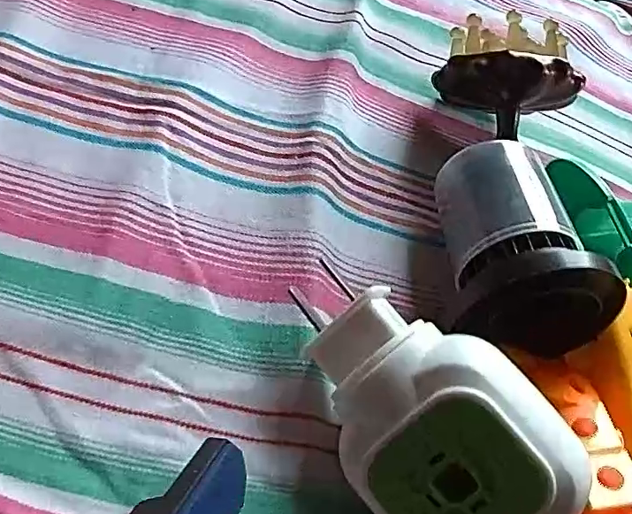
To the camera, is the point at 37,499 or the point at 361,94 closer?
the point at 37,499

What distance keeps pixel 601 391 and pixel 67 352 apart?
0.527 ft

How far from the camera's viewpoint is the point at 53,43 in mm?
174

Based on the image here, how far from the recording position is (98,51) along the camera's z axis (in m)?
0.180

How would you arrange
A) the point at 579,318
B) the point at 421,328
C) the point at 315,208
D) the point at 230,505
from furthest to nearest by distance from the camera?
the point at 315,208 > the point at 579,318 > the point at 421,328 > the point at 230,505

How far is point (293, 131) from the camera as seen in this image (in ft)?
0.626

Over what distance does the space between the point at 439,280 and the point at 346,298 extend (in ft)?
0.127

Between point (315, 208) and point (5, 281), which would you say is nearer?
point (5, 281)

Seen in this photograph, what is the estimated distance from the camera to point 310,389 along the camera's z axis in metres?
0.147

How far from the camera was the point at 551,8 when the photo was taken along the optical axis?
0.314 metres

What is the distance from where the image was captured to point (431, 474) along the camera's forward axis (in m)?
0.112

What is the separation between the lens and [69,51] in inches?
6.90

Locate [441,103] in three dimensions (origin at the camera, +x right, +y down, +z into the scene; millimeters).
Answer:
(53, -68, 230)

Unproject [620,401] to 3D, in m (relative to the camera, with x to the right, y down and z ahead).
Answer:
(0.095, 0.046, 0.149)

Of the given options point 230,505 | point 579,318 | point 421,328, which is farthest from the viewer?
point 579,318

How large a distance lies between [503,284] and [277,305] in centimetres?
6.4

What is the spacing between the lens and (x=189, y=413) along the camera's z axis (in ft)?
0.442

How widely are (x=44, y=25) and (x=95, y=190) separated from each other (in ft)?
0.263

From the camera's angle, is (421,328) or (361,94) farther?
(361,94)

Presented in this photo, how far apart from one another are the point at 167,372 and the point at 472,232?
97mm

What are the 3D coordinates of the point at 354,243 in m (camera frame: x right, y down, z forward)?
(0.012, -0.004, 0.177)

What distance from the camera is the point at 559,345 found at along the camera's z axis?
0.532 ft
